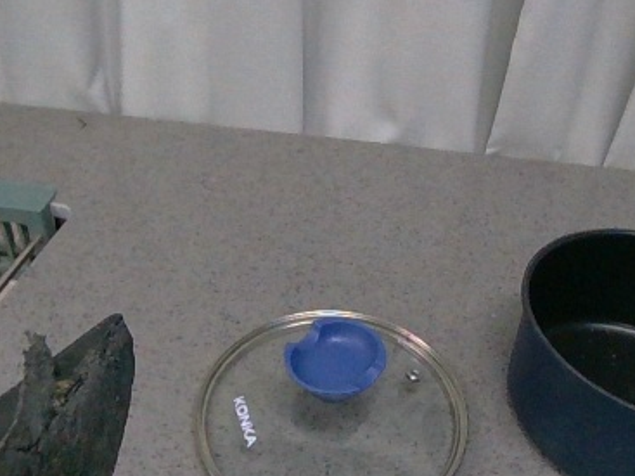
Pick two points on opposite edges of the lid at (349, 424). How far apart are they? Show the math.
Physical size ≈ 16.6 cm
Endpoints: (198, 424), (466, 424)
Size in the image = 466 − 198 = 268 px
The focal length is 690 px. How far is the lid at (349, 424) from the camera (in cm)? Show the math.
Distance = focal length × physical size / size in the image = 690 × 16.6 / 268 = 42.7 cm
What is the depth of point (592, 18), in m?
0.648
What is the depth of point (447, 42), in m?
0.668
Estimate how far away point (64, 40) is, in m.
0.721
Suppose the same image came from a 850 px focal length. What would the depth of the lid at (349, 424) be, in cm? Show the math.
Distance = focal length × physical size / size in the image = 850 × 16.6 / 268 = 52.6 cm
